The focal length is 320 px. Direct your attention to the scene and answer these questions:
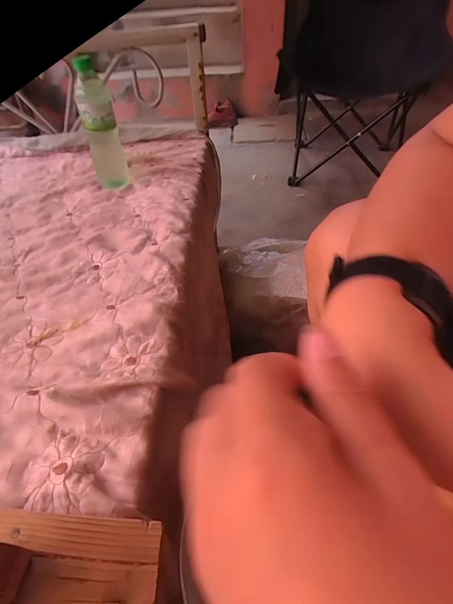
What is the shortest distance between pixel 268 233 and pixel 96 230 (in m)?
0.706

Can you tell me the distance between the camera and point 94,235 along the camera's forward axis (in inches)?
20.95

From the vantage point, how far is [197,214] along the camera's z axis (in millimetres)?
584

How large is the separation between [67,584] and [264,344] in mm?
495

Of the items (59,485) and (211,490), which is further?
(59,485)

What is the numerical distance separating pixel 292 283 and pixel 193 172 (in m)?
0.321

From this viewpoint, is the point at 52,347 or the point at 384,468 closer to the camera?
the point at 384,468

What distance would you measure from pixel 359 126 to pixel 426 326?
4.598ft

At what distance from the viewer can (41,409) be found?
31.3 centimetres

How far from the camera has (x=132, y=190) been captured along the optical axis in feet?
2.103

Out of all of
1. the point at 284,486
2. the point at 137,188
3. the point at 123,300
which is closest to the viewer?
the point at 284,486

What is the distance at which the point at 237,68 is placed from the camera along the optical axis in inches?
63.01

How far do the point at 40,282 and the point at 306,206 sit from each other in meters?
1.037

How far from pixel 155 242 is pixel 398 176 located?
36.9 cm

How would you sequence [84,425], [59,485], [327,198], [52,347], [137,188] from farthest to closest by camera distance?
[327,198]
[137,188]
[52,347]
[84,425]
[59,485]

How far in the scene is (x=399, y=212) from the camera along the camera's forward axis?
21.7 centimetres

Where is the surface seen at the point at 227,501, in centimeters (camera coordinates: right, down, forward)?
(0.0, 5.7, 9.2)

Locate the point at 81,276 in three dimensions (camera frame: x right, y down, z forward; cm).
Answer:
(-21.0, -3.7, 46.6)

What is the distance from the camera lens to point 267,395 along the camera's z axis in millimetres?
111

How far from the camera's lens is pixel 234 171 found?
135.2cm

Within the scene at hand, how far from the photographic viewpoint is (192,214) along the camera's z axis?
56.6cm

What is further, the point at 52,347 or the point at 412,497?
the point at 52,347

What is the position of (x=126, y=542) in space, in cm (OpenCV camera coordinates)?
(-6.9, 16.6, 22.3)
